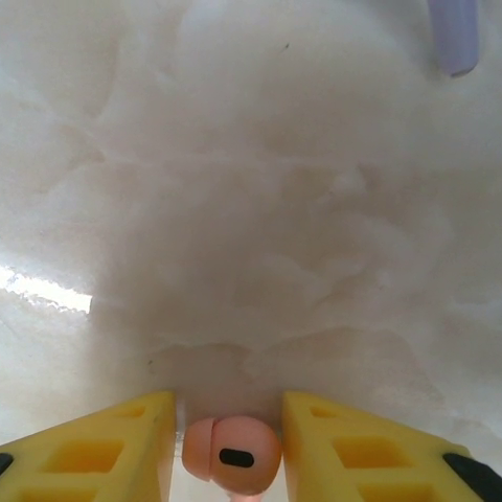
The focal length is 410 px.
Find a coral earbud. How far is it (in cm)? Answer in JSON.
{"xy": [232, 452], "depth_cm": 8.4}
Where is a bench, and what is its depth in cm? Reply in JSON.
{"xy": [311, 209], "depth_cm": 7.7}
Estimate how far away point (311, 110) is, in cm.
7.2
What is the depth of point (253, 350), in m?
0.087
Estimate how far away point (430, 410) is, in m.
0.093
